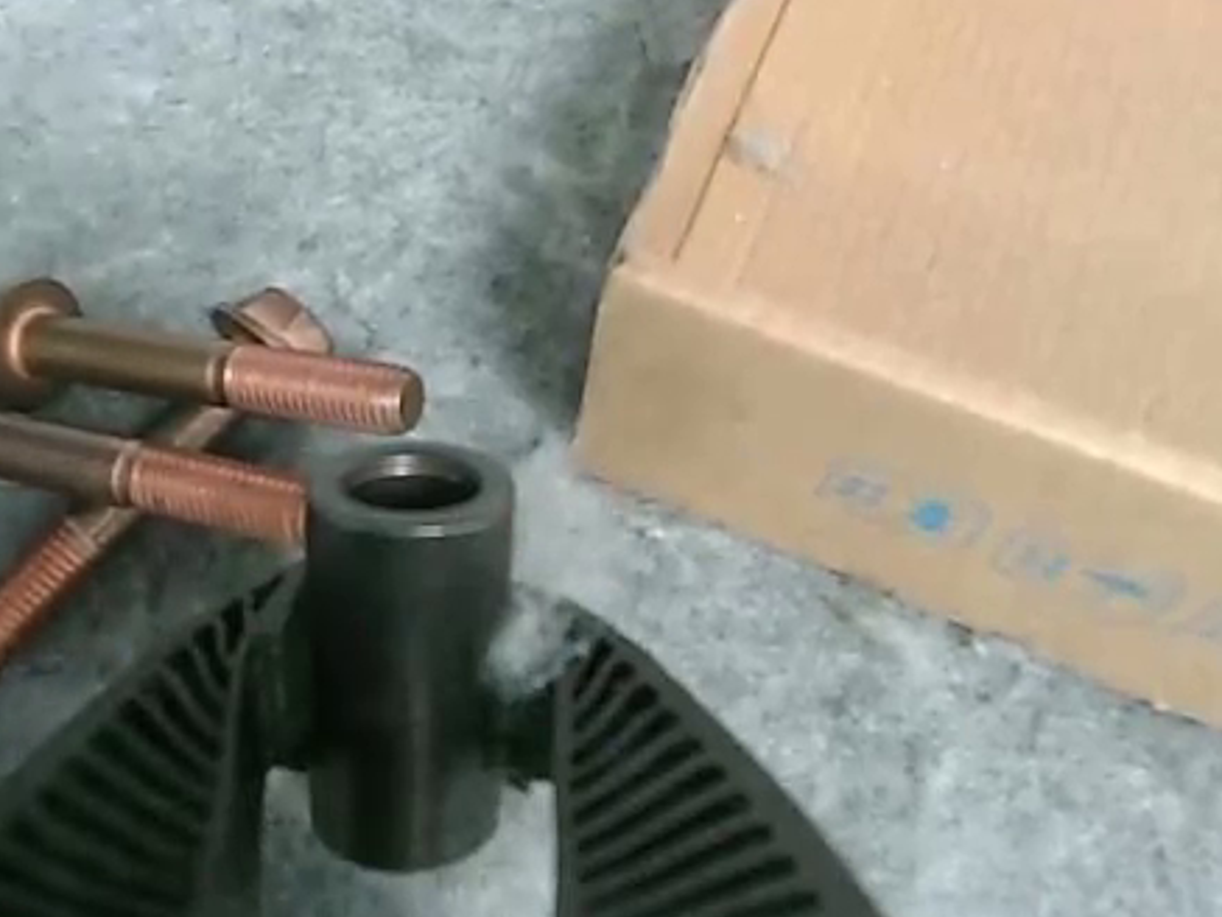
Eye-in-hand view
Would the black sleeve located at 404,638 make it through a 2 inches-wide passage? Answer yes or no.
yes

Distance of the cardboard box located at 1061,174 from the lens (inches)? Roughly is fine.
9 inches

